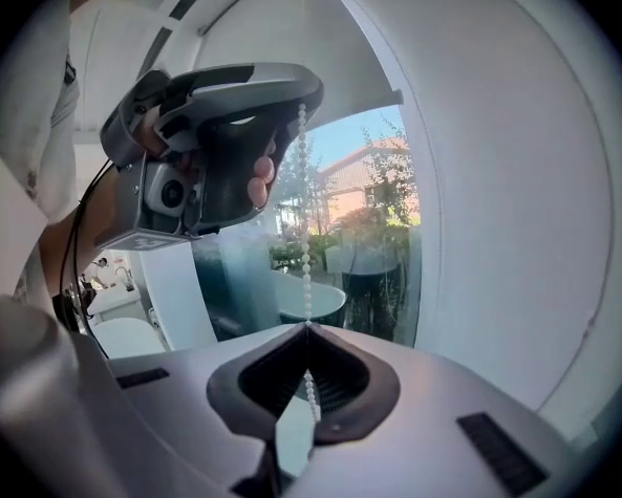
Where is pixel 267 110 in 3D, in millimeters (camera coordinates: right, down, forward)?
(-29, -91, 82)

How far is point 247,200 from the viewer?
11.1cm

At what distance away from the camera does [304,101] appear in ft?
0.27

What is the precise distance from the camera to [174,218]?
9.5cm

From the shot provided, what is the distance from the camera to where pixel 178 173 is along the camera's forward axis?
87 mm

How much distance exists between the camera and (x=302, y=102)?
8.2 cm

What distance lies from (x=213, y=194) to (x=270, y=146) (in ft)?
0.18

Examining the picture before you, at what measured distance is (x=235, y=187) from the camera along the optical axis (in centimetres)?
10.7

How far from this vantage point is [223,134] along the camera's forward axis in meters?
0.09

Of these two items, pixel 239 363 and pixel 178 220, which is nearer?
pixel 239 363

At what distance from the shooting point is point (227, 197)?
109 mm

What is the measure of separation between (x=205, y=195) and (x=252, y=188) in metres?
0.04

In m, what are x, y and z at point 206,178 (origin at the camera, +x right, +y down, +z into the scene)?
(-0.079, -0.053, 0.101)

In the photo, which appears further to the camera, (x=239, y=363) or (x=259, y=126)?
(x=259, y=126)

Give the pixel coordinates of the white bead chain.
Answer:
[306,258]

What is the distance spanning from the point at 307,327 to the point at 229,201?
0.11 m
